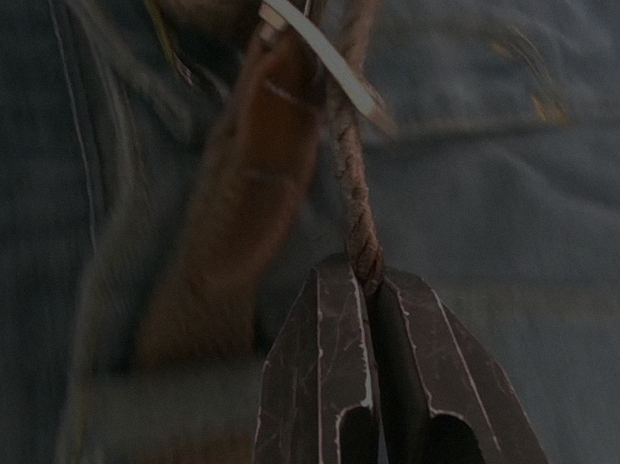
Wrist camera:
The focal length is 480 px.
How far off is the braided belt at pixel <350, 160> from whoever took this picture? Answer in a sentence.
The camera is 10.0 cm from the braided belt at pixel <350, 160>.

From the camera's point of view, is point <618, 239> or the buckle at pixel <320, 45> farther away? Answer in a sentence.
Point <618, 239> is further away.

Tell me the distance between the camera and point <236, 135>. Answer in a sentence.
It's about 10.9 cm away.

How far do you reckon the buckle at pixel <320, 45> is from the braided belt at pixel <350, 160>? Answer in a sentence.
It's about 2.4 cm.

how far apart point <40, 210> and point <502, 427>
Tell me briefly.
Around 11.1 cm, point to point.

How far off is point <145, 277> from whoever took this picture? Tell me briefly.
Around 12.0 cm.

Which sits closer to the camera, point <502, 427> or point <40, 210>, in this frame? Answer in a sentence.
Point <502, 427> is closer.

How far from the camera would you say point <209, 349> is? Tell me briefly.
About 11.6 cm from the camera.

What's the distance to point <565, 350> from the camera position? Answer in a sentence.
I'd estimate 17.1 cm.

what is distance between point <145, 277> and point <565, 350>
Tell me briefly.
Estimated: 14.5 cm.

